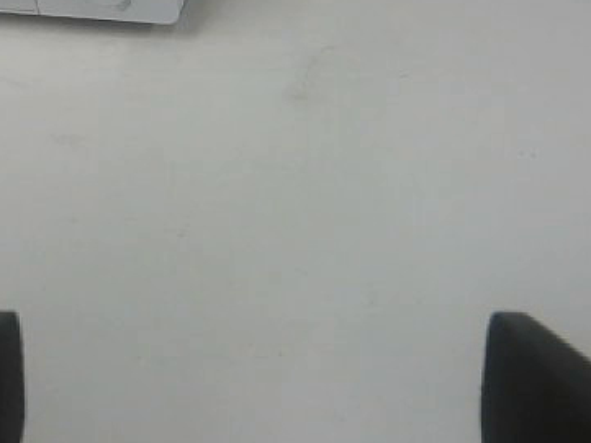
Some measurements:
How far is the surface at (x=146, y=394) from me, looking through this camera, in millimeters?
Its depth is about 382 millimeters.
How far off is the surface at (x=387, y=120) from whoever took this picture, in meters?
Roughly 0.489 meters from the viewpoint.
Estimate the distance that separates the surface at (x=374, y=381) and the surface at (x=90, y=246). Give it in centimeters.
Approximately 16.2 centimeters.
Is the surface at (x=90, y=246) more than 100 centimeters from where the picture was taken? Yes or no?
No.
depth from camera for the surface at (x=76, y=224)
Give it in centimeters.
43.8 centimeters or so.
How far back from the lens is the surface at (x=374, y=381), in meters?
0.388 meters.
